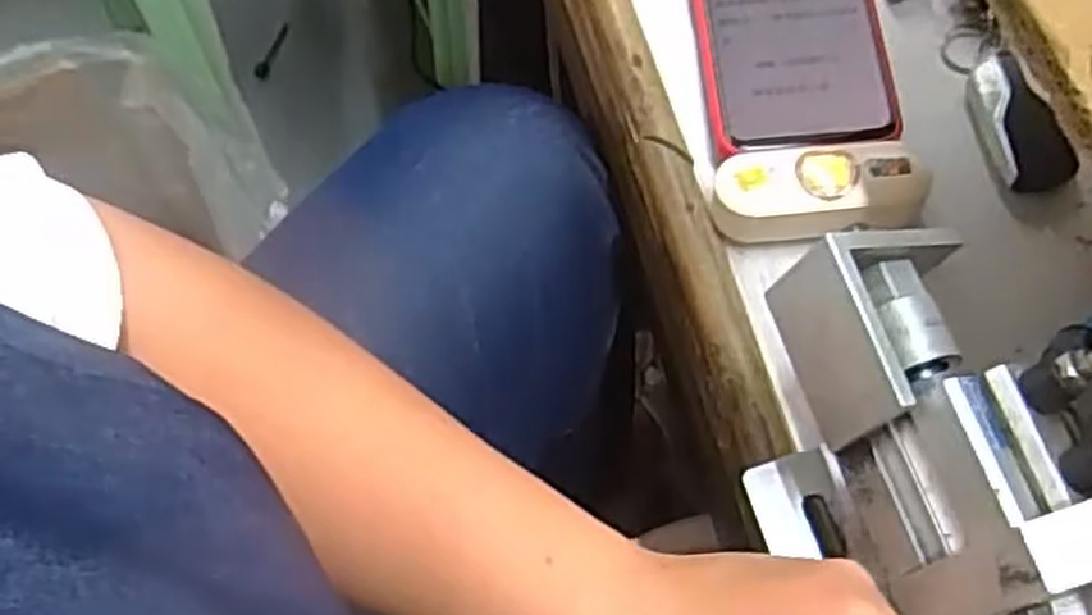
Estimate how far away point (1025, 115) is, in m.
0.418
